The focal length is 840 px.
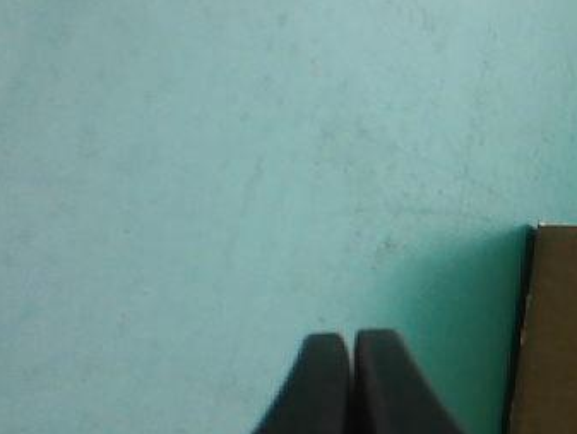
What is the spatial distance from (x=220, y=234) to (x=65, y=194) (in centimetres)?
4.1

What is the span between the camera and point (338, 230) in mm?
224

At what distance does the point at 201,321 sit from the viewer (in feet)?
0.638

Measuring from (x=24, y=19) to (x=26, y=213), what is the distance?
0.039 metres

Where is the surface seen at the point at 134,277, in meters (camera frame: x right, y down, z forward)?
(-0.032, 0.012, 0.180)

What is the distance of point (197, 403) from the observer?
0.189 metres

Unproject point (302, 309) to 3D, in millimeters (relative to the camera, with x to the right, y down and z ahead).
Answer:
(4, 23, 213)

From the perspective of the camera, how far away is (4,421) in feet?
0.524

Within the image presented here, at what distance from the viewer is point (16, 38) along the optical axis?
0.171 m

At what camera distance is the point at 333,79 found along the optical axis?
0.227 m

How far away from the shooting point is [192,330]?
0.193 metres

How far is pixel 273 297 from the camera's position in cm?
20.7

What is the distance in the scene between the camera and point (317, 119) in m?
0.221

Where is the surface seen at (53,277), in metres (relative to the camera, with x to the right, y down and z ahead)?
(-0.045, 0.011, 0.168)

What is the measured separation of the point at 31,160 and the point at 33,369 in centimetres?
3.9
